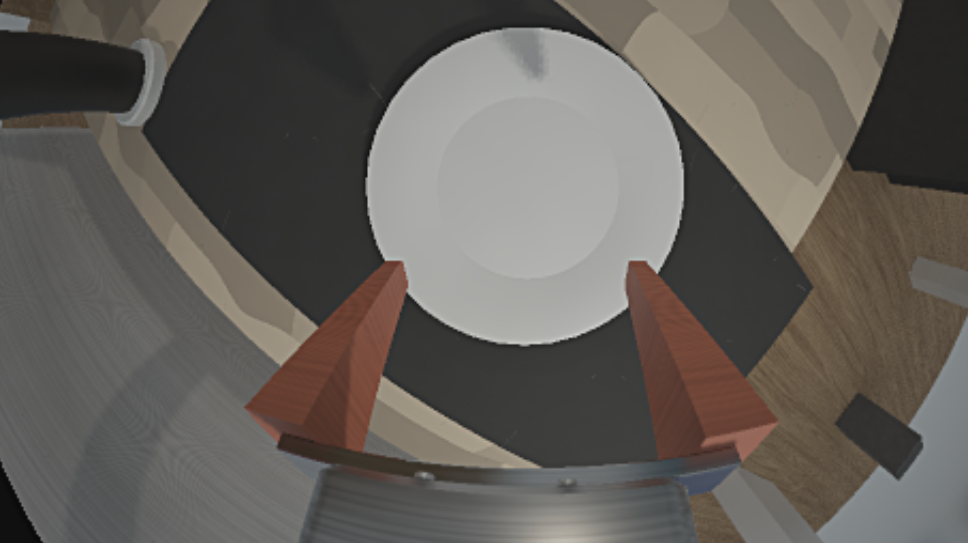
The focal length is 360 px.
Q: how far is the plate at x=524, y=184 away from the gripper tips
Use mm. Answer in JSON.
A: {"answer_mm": 107}
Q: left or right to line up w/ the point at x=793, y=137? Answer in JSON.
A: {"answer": "right"}
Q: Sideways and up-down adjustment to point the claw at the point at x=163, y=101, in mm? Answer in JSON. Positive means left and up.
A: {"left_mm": 351, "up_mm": 104}
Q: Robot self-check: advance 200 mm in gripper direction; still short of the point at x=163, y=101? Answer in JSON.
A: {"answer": false}
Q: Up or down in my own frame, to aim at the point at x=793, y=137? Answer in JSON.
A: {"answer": "up"}
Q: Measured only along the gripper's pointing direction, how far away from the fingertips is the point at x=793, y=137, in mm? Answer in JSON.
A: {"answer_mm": 156}
